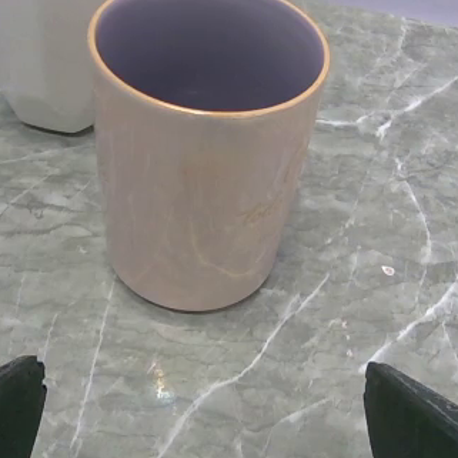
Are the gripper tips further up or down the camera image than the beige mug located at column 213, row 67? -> down
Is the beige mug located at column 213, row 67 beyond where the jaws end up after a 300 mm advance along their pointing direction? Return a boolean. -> false
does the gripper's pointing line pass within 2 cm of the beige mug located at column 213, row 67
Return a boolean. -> true
